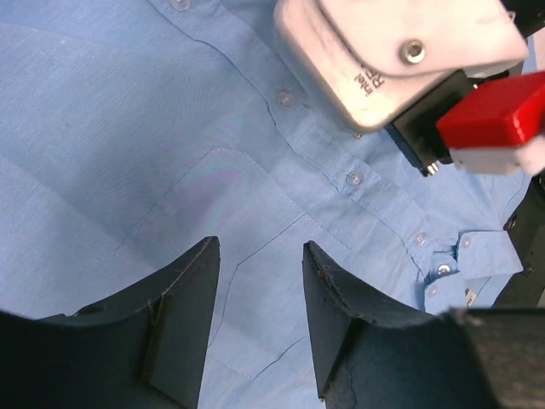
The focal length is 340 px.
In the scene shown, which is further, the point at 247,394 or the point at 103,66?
the point at 247,394

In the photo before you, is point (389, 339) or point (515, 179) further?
point (515, 179)

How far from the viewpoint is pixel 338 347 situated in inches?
2.73

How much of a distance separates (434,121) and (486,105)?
1.3 centimetres

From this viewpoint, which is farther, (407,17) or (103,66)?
(103,66)

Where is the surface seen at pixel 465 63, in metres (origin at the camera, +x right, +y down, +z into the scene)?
(0.046, -0.034, 0.078)

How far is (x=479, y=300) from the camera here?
35.2 centimetres

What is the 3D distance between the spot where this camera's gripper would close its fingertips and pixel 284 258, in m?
0.092

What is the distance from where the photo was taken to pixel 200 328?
4.50 inches

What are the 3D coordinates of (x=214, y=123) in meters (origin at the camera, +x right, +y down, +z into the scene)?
(-0.035, -0.052, 0.205)

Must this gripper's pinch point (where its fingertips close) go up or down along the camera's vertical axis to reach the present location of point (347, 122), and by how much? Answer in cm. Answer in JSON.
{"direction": "up", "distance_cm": 3.9}

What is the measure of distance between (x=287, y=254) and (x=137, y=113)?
13.2 centimetres

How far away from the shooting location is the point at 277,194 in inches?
9.05

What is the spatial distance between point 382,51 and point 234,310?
0.614 ft

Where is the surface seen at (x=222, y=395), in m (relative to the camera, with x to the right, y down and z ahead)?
(-0.033, 0.129, 0.228)

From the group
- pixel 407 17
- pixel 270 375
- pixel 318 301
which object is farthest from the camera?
pixel 270 375

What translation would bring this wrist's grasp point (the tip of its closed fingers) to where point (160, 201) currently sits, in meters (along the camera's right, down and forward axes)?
(-0.060, -0.021, 0.046)

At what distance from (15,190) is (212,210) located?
0.333 ft

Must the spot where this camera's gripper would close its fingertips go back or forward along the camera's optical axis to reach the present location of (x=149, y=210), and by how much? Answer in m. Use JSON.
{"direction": "forward", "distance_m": 0.044}

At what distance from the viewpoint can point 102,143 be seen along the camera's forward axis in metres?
0.179

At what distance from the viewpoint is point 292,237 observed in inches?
9.39

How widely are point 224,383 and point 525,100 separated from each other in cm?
23.1

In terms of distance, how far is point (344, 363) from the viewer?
2.55 inches

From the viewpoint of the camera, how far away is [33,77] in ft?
0.532

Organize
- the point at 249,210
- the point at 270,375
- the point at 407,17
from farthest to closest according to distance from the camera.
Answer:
the point at 270,375 > the point at 249,210 > the point at 407,17

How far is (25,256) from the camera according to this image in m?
0.167

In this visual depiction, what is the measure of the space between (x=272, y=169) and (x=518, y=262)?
293 millimetres
